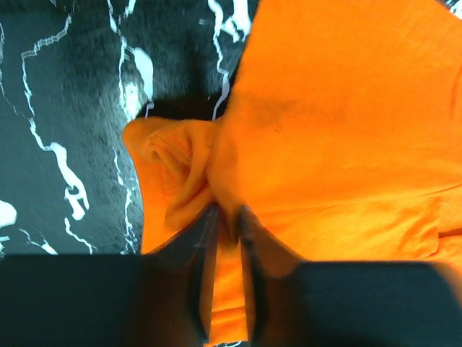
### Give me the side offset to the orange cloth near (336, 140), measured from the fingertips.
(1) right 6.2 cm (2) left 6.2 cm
(1)

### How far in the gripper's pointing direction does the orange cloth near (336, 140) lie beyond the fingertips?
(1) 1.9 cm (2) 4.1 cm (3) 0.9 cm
(2)

